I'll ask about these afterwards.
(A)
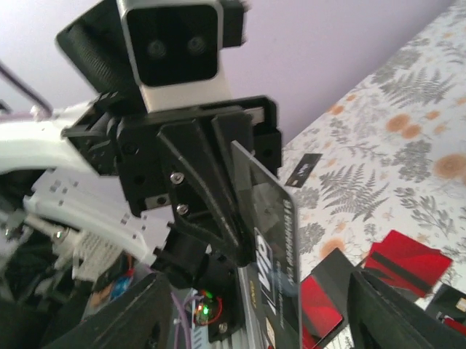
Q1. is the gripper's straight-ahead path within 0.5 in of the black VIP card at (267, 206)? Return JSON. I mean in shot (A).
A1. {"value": false}

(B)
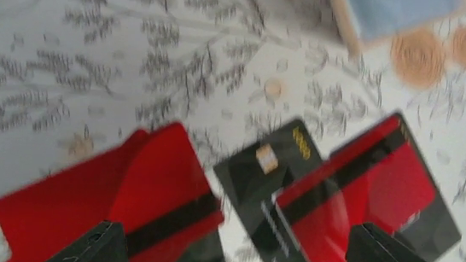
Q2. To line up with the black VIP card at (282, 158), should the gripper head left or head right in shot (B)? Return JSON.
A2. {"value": "right"}

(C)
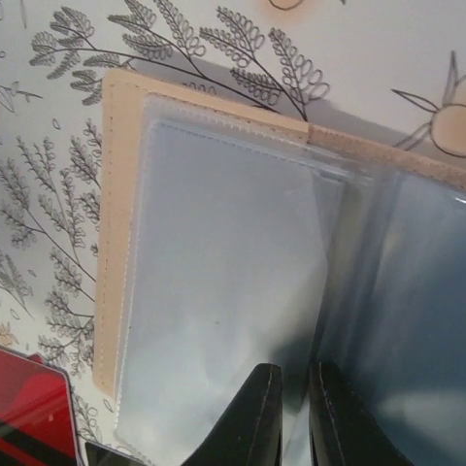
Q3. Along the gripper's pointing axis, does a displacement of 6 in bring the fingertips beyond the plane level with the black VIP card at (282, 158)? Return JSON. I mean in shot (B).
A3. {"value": true}

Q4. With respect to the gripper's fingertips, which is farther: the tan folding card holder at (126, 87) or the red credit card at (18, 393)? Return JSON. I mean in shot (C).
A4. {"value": "red credit card"}

